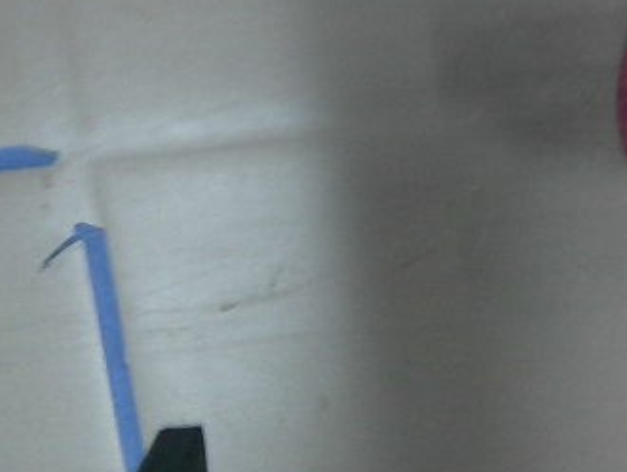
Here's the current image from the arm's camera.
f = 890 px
Depth comparison of the surface at (618, 8) and the surface at (16, 389): the farther is the surface at (16, 389).
The camera sees the surface at (392, 425) at a depth of 0.384 m.
The surface at (310, 183) has a depth from the camera of 0.360 m.
The surface at (441, 360) has a depth from the camera of 0.374 m.
